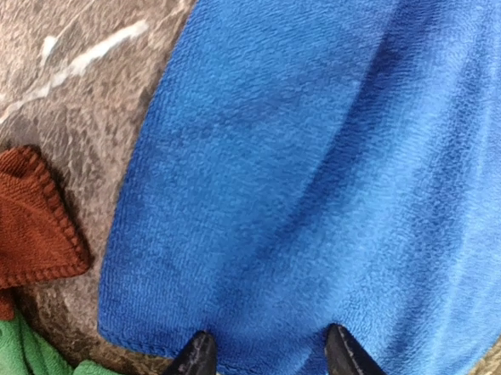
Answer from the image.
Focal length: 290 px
[request] If this picture were projected onto a screen, which side would the green towel at (38, 363) be on for the audience in front: left or right?
[reply] left
[request] Would a gripper entering from the left border of the photo reach the blue towel at (337, 166) sooner than one entering from the right border?
[reply] no
[request] With sorted(objs, key=lambda o: o.x), would the blue towel at (337, 166) appear before or after a detection at the image's centre column?
[reply] after
